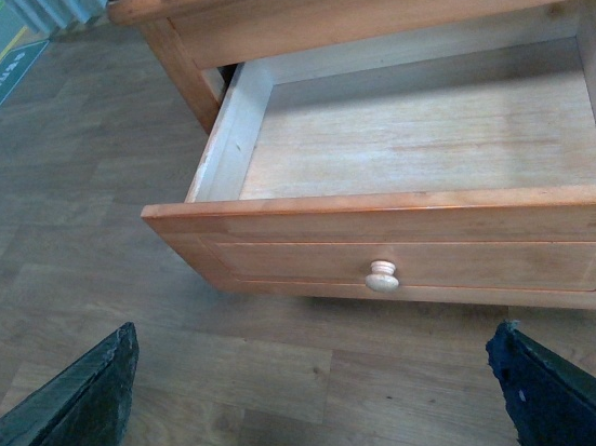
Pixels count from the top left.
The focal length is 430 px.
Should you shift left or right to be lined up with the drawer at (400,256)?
Right!
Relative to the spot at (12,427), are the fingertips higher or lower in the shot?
In the shot, the fingertips appear higher than the spot at (12,427).
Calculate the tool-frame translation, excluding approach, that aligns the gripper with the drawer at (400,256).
You'd move 8.6 centimetres to the right and 10.0 centimetres down.
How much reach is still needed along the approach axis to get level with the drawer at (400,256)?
19.0 centimetres more.
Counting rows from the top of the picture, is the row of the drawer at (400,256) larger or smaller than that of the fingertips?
The row number is smaller for the drawer at (400,256).
